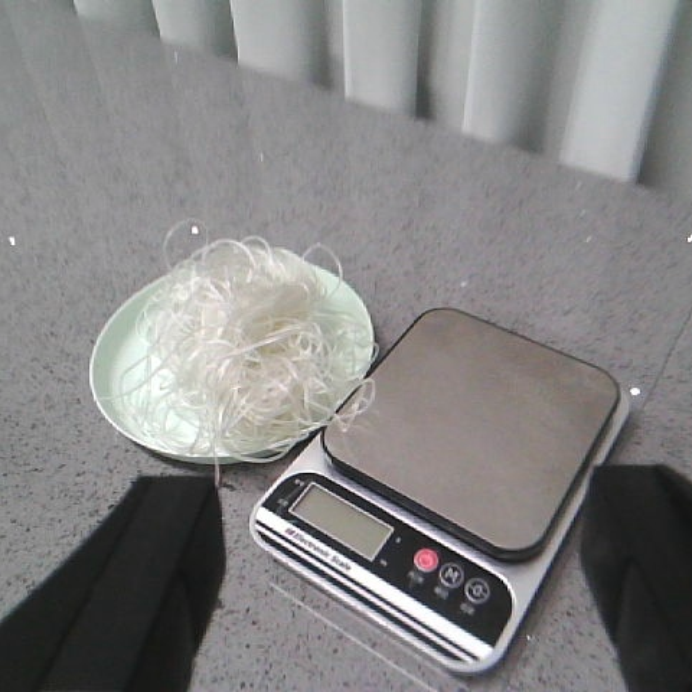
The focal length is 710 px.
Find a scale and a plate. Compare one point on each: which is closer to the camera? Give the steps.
Scale: at (430, 512), depth ≈ 37.0 cm
Plate: at (120, 346), depth ≈ 48.7 cm
Depths: 37.0 < 48.7
Answer: scale
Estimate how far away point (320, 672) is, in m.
0.345
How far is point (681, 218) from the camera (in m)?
0.610
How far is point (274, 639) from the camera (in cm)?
35.7
